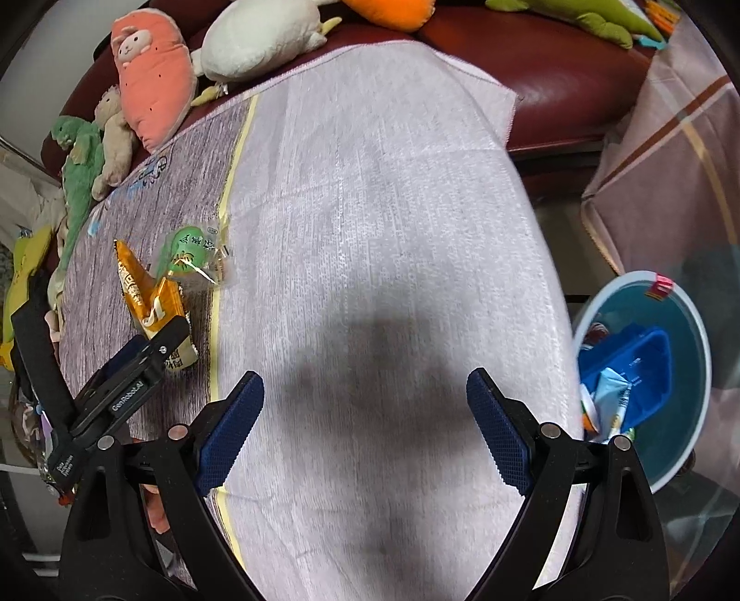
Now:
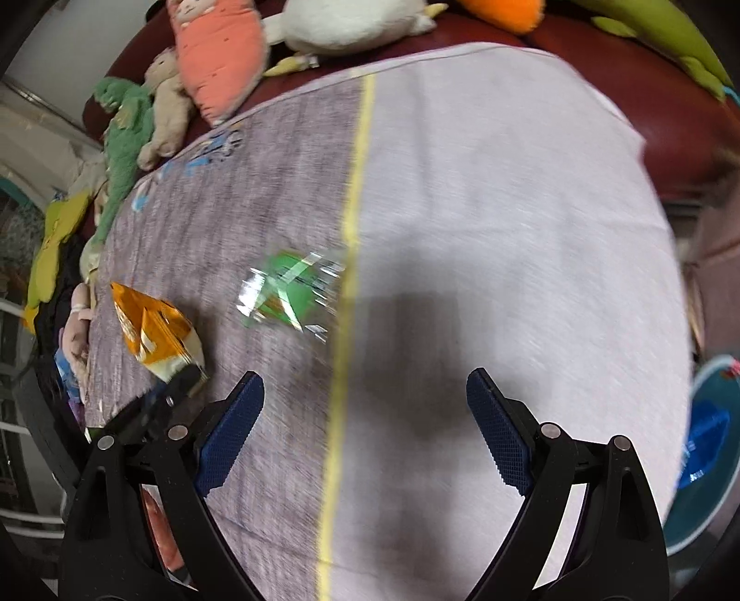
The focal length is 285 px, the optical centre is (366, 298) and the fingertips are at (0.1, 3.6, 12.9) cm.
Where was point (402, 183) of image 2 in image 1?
[258, 172]
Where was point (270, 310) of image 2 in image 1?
[178, 267]
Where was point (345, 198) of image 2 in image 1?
[222, 192]
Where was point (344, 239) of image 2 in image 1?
[218, 220]
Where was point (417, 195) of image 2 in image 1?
[266, 177]
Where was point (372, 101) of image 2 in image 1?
[252, 116]
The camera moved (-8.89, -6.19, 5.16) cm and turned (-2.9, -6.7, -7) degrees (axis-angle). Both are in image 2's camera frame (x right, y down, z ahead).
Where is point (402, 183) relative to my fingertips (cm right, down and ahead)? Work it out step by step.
Same point in image 1: (258, 172)
Lens distortion: too large to triangulate
Estimated depth ≈ 20.3 cm
Right of the camera ≈ 2.8 cm
Down from the camera ≈ -8.7 cm
From the fingertips = (right, down, depth) - fingertips = (2.8, -8.7, 20.3) - (0.1, 3.6, 12.9) = (2.7, -12.3, 7.4) cm
Between the fingers? no
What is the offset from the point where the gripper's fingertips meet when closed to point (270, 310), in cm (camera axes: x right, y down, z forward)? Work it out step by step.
Same point in image 1: (178, 267)
Lens distortion: too large to triangulate
Estimated depth ≈ 17.7 cm
Right of the camera ≈ -6.2 cm
Down from the camera ≈ 0.8 cm
From the fingertips = (right, down, depth) - fingertips = (-6.2, 0.8, 17.7) - (0.1, 3.6, 12.9) = (-6.3, -2.8, 4.8) cm
Between the fingers? no
